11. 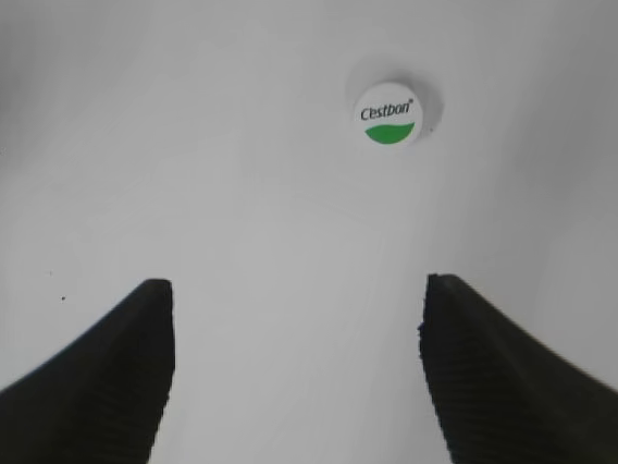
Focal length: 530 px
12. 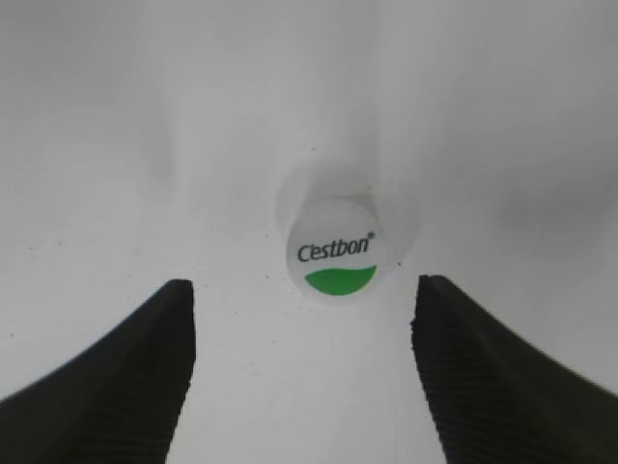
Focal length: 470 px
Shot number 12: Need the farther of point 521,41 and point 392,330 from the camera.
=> Point 392,330 is the more distant one.
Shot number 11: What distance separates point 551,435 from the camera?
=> The depth is 66 mm.
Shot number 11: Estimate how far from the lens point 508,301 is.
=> 248 mm, roughly.
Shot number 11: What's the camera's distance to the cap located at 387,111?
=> Roughly 219 mm.
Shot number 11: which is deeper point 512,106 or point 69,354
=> I think point 512,106.
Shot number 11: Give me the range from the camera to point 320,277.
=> About 254 mm from the camera.
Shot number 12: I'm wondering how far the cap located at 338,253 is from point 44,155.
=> 88 mm
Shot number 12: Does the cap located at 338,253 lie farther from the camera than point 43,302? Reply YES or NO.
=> NO
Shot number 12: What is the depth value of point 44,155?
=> About 137 mm.
